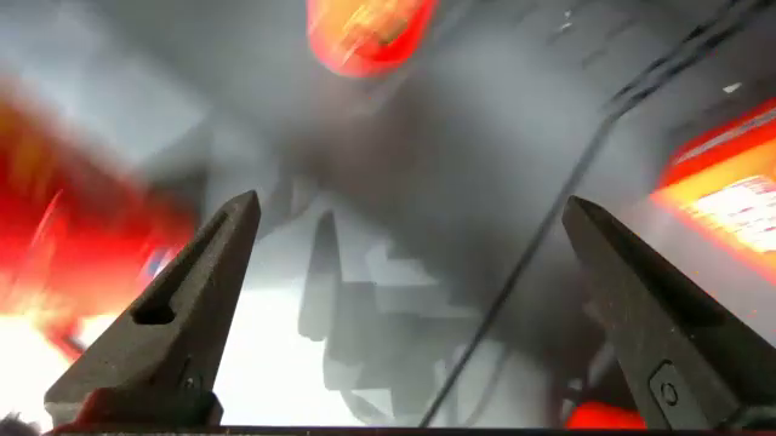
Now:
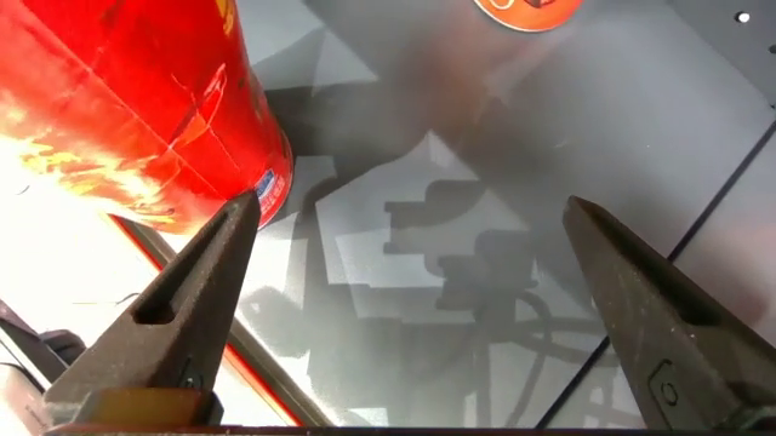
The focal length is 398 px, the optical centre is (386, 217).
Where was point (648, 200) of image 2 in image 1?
[521, 214]
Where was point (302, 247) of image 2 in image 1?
hidden
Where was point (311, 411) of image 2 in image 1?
out of view
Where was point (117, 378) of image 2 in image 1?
on the gripper
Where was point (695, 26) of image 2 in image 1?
[541, 57]
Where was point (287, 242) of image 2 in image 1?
hidden
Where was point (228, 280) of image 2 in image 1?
on the gripper
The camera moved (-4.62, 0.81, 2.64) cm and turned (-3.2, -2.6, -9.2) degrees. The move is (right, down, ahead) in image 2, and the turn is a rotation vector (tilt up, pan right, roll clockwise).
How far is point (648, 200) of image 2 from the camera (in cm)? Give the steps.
Match in image 1: (521, 214)
Lens distortion: small
With the camera's turn undone = (521, 214) rotated by (3.2, 2.6, 9.2) degrees = (542, 215)
Disparity in x = 542 - 648 = -106 px
Pixels from centre = 542 - 386 = 156 px
Depth = (focal length · move right - pixels from centre · move ahead) / disparity = (398 · (-4.62) - 156 · 2.64) / (-106) = (-1838.76 - 411.84) / (-106) = -2250.6 / (-106) = 21.2 cm
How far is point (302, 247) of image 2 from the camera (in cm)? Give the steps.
Match in image 1: hidden, so can't triangulate
Depth ≈ 17.9 cm
